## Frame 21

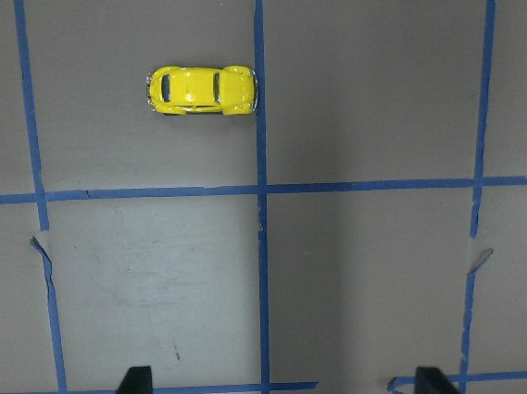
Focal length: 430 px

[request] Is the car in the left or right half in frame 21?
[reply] left
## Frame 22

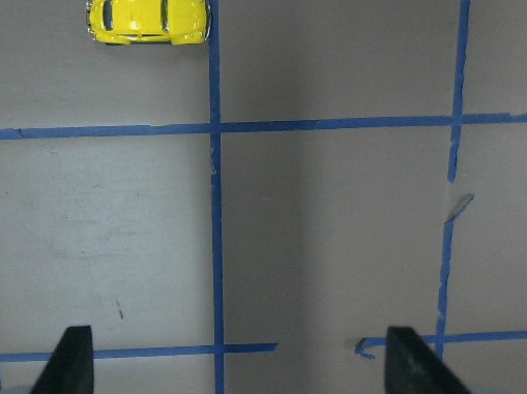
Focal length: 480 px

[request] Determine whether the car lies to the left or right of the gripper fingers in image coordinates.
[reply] left
